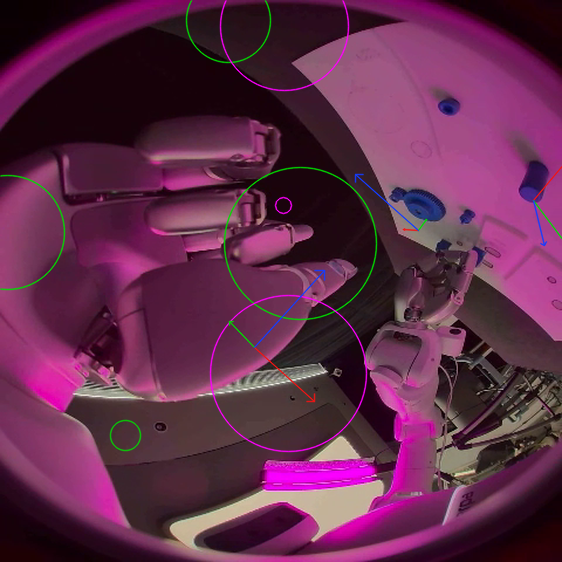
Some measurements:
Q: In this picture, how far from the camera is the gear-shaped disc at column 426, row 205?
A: 0.6 feet
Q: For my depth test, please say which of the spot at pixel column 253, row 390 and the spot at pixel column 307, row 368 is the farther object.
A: the spot at pixel column 307, row 368
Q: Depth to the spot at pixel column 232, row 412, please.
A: 4.0 feet
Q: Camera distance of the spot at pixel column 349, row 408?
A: 7.0 feet
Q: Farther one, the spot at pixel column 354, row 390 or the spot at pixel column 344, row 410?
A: the spot at pixel column 354, row 390
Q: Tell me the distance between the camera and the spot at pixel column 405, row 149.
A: 0.5 feet
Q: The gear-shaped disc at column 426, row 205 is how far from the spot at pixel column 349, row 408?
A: 10.6 feet
